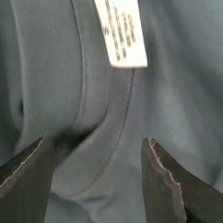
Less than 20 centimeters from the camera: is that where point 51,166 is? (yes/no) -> Yes.
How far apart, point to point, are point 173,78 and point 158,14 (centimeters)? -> About 3.0 centimeters.
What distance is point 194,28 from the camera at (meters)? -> About 0.156 meters.
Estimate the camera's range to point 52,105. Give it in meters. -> About 0.145 meters.
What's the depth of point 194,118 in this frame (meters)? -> About 0.171 meters.
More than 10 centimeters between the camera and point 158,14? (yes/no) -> Yes.
